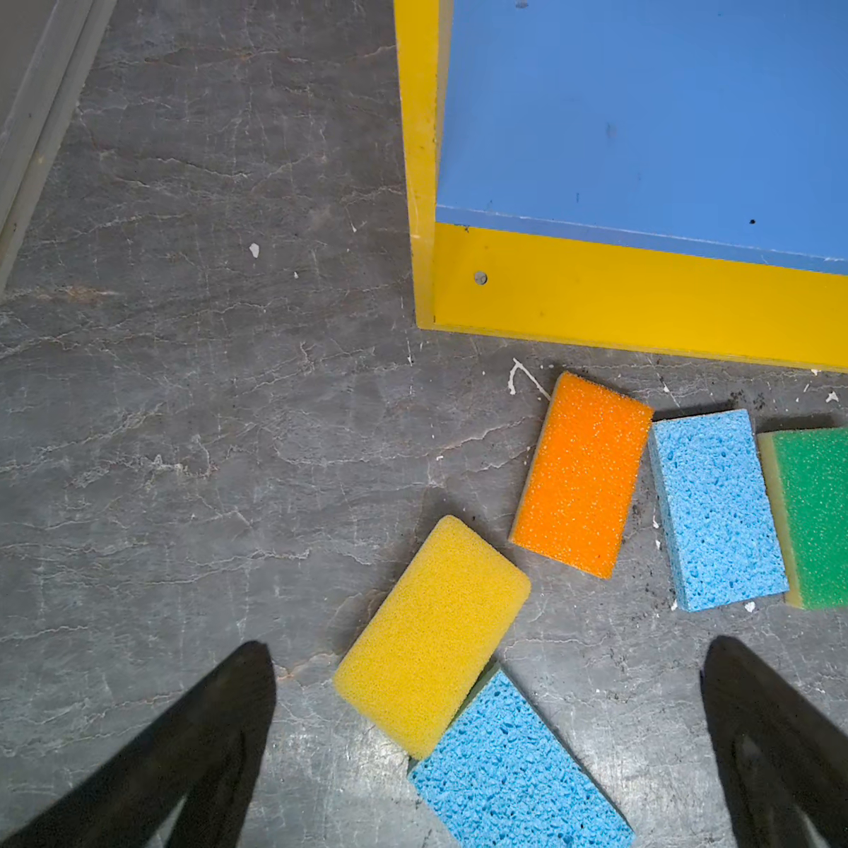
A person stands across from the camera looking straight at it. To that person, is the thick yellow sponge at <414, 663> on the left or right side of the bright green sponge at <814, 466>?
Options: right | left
right
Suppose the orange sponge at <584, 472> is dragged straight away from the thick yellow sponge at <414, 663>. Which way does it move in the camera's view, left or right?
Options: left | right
right
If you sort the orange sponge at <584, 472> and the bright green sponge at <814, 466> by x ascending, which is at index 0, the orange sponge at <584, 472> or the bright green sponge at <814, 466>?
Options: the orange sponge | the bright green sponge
the orange sponge
